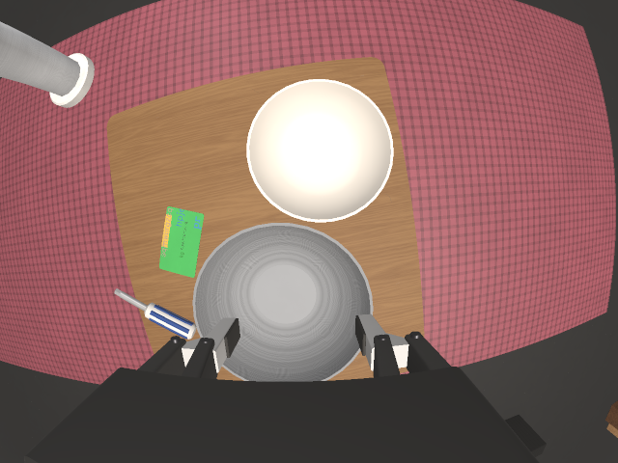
Question: Sideways adjustment for the card? In centimeters, please.
Answer: 16.2cm left

Question: Sideways adjustment for the bowl at <320, 150>? In centimeters, please.
Answer: 1.8cm right

Question: Sideways adjustment for the bowl at <284, 302>? In centimeters, please.
Answer: 2.6cm left

Question: Sideways adjustment for the screwdriver? In centimeters, please.
Answer: 18.9cm left

Question: Sideways adjustment for the spot at pixel <246, 76>? In centimeters, please.
Answer: 7.5cm left

Question: Sideways adjustment for the spot at pixel <247, 23>? In centimeters, please.
Answer: 7.9cm left

Question: need to line the fingers up with the spot at pixel <406, 55>, which way, left or right?
Answer: right

